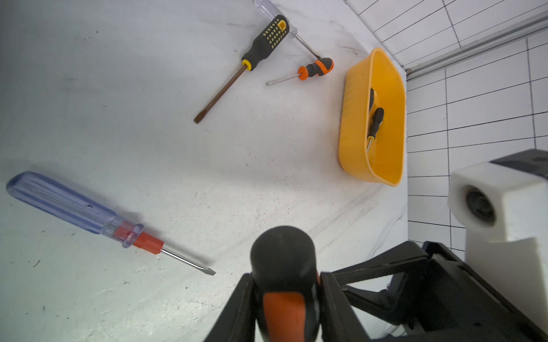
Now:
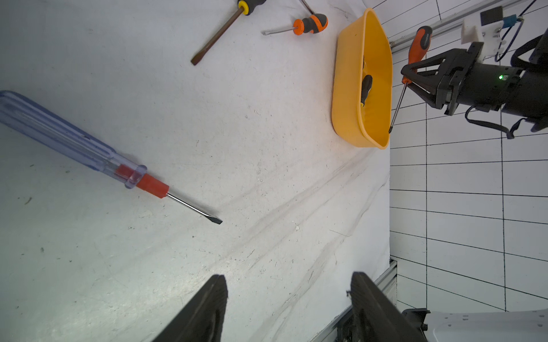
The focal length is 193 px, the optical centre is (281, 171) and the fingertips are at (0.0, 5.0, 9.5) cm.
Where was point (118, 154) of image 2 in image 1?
[118, 216]
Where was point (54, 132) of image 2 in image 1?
[63, 203]
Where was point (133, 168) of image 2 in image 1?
[130, 228]
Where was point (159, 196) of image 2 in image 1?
[153, 253]
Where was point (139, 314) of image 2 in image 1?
out of view
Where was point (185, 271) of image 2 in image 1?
[177, 323]
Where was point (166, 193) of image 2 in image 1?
[160, 249]
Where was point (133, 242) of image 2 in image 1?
[127, 296]
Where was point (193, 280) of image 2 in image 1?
[184, 332]
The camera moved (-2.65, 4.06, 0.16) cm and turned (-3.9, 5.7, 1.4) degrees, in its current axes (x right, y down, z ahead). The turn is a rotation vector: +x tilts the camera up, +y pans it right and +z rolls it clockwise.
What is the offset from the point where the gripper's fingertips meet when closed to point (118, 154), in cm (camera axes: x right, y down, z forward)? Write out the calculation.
Match in image 1: (118, 216)
Lens distortion: small, but non-square pixels can throw off triangulation
Estimated depth ≈ 14.6 cm
Right of the camera = (x - centre x) × depth / focal length = (118 - 281) × 14.6 / 193 = -12.3 cm
Down from the camera = (y - centre y) × depth / focal length = (154 - 171) × 14.6 / 193 = -1.3 cm
From the fingertips = (right, down, depth) - fingertips = (-12.3, -1.3, 14.6) - (0.0, 5.0, 9.5) = (-12.3, -6.3, 5.1) cm
Between the fingers? no
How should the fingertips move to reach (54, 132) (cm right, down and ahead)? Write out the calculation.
Match in image 1: (63, 203)
Lens distortion: small
With the camera's turn undone = (63, 203) rotated by (3.9, -5.7, -1.4) degrees = (17, 199)
Disparity in y = 199 - 132 = 67 px
Pixels from centre = 199 - 171 = 28 px
Depth = (focal length × move down - pixels from centre × move ahead) / disparity = (193 × 4.06 - 28 × 0.16) / 67 = (783.58 - 4.48) / 67 = 779.1 / 67 = 11.6 cm
Right of the camera ≈ -13.7 cm
Down from the camera ≈ -2.2 cm
From the fingertips = (right, down, depth) - fingertips = (-13.7, -2.2, 11.6) - (0.0, 5.0, 9.5) = (-13.7, -7.2, 2.1) cm
Between the fingers? no
